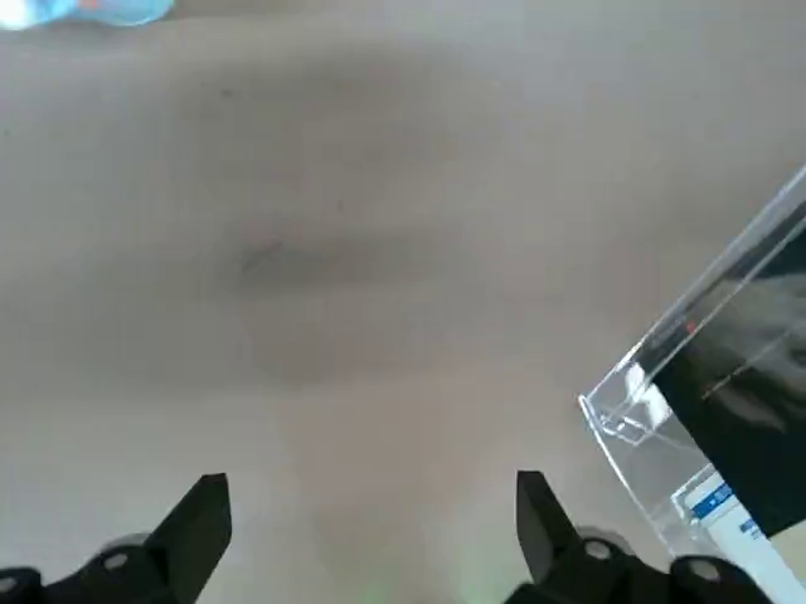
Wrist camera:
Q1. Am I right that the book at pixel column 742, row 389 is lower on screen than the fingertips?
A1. no

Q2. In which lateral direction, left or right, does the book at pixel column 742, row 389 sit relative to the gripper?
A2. right

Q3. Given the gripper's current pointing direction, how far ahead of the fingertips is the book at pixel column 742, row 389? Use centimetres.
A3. approx. 15.9 cm

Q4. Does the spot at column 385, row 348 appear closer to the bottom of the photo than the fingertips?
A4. no

